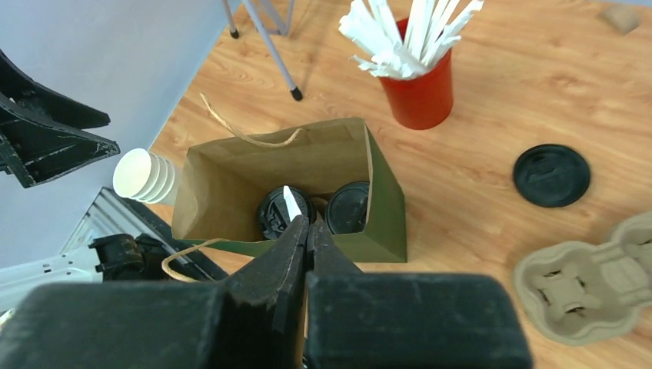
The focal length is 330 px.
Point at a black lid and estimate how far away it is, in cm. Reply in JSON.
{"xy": [550, 168], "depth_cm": 46.5}
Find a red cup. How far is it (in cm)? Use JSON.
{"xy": [420, 96], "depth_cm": 47.5}
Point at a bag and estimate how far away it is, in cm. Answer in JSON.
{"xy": [331, 157], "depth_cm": 39.8}
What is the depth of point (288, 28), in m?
0.706
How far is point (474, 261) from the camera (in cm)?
48.2
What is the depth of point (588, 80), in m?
0.496
